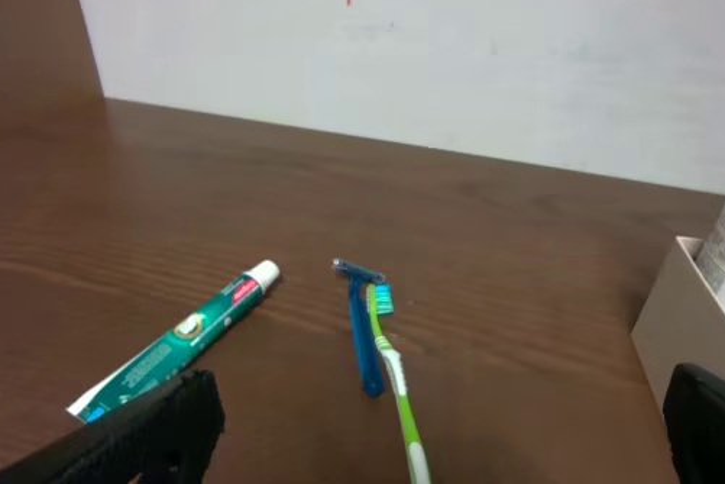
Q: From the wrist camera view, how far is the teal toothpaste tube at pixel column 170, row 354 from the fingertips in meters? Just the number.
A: 0.248
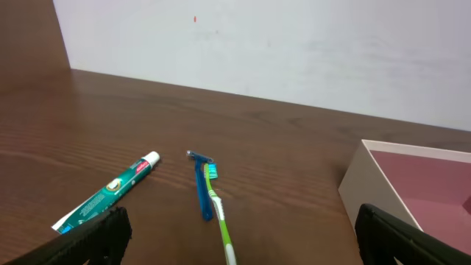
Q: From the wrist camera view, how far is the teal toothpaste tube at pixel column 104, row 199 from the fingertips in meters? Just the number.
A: 0.248
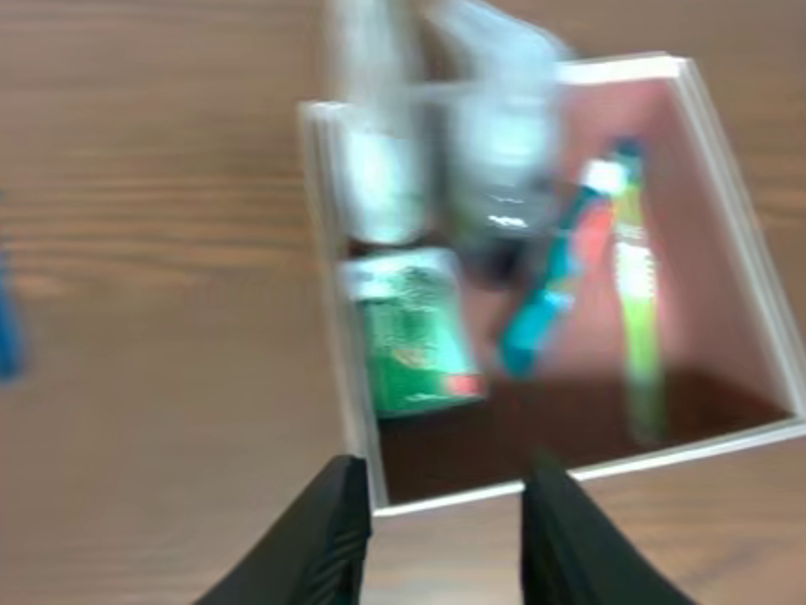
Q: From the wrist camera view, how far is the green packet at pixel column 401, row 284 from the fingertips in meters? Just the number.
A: 0.236
